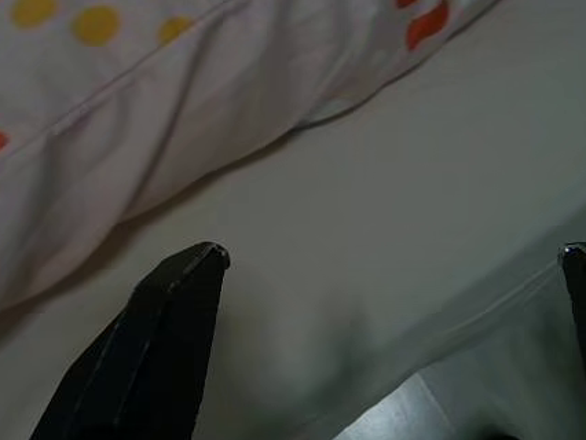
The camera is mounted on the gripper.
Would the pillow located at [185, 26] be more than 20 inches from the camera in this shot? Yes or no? no
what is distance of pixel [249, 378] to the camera 12.0 inches
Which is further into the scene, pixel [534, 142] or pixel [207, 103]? pixel [534, 142]
